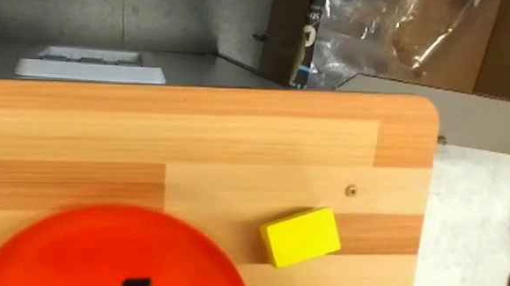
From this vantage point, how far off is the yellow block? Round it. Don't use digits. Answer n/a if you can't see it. Forty-one centimetres.
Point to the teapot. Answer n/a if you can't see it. n/a
